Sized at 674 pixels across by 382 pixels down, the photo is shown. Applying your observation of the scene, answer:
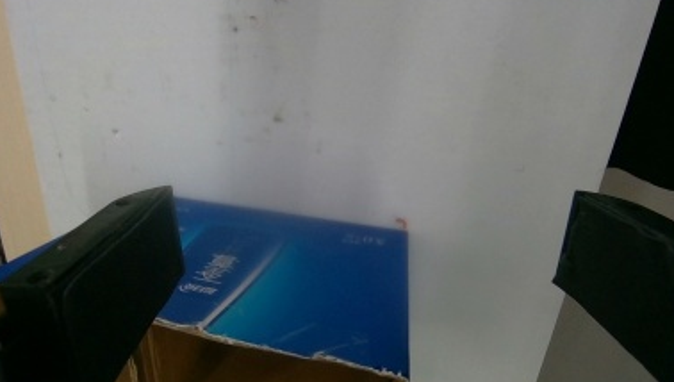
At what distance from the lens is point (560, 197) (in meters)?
0.307

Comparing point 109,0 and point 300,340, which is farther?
point 109,0

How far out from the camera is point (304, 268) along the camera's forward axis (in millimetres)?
261

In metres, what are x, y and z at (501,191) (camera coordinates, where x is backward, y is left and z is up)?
(-0.312, -0.132, -0.001)

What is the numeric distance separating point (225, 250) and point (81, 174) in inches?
7.90

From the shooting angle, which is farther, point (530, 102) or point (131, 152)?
point (131, 152)

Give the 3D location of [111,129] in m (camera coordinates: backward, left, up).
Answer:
(-0.346, 0.205, 0.056)

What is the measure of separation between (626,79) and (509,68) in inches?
3.15

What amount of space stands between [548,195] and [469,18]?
0.489ft

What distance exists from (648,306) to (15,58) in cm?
45.6

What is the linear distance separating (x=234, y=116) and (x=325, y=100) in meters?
0.079

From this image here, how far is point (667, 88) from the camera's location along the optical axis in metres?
0.379

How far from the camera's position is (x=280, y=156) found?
329 millimetres

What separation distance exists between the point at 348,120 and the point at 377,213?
8.3 cm

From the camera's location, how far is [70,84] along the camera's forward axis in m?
0.337

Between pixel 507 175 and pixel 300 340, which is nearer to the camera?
pixel 300 340

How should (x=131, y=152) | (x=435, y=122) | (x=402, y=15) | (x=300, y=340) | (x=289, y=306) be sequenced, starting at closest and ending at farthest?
(x=300, y=340), (x=289, y=306), (x=402, y=15), (x=435, y=122), (x=131, y=152)

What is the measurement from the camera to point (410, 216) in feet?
1.084

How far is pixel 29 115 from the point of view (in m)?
0.353

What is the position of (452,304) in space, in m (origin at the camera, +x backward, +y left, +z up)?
(-0.353, -0.104, -0.103)

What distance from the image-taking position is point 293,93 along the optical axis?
310 millimetres

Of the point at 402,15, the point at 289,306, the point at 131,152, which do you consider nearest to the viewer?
the point at 289,306

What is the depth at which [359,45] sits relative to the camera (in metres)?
0.291
